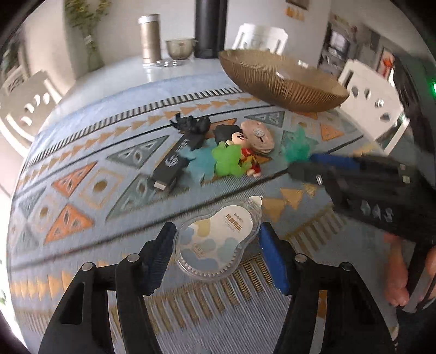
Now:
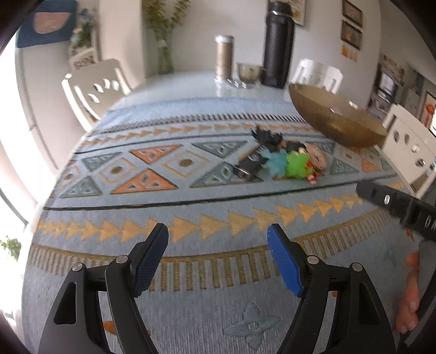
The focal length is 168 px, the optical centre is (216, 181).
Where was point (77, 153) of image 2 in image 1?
[14, 197]
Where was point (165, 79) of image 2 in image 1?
[94, 76]
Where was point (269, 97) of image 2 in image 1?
[202, 70]
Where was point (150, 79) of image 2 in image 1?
[80, 80]
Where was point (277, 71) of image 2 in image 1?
[211, 41]
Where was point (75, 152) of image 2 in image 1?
[13, 197]
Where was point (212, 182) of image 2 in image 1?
[127, 206]
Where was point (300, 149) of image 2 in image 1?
[234, 135]
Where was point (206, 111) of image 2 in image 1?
[126, 107]
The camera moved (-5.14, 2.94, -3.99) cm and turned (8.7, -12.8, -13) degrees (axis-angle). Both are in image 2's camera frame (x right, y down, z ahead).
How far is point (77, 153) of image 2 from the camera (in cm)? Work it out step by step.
Match in image 1: (14, 197)
Lens distortion: too large to triangulate
Depth ~ 23.2 cm
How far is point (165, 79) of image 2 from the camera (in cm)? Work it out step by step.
Match in image 1: (94, 76)
Lens distortion: too large to triangulate
Depth ~ 63.2 cm
